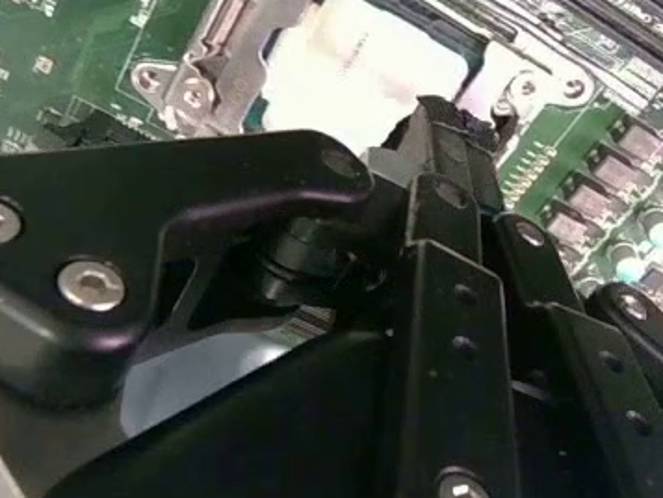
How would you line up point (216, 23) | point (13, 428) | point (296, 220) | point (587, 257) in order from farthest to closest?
point (587, 257), point (216, 23), point (296, 220), point (13, 428)

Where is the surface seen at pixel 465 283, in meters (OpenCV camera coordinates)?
(0.017, 0.004, 0.094)

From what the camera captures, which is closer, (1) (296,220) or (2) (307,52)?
(1) (296,220)

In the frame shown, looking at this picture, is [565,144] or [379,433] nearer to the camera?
[379,433]

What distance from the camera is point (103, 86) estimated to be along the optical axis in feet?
0.640

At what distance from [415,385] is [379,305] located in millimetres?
24

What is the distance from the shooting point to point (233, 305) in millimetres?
106

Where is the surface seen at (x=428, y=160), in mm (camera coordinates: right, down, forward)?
(18, -17, 136)

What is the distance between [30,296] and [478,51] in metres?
0.135

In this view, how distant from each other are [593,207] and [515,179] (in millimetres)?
22

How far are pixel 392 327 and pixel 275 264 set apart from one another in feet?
0.086

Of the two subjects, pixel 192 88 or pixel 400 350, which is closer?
pixel 400 350

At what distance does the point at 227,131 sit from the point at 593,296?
4.25 inches

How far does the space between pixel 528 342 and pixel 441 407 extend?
3.4 centimetres

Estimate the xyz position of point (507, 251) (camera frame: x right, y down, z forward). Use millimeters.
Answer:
(28, 0, 117)

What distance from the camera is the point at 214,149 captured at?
0.098m

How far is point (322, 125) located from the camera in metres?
0.186

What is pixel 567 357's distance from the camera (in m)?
0.092

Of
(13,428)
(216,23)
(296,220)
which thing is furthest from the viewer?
(216,23)

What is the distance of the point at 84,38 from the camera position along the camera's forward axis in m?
0.188

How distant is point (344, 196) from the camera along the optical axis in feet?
0.346

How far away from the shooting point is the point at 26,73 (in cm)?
19.5

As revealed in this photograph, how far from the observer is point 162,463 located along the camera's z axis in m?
0.064
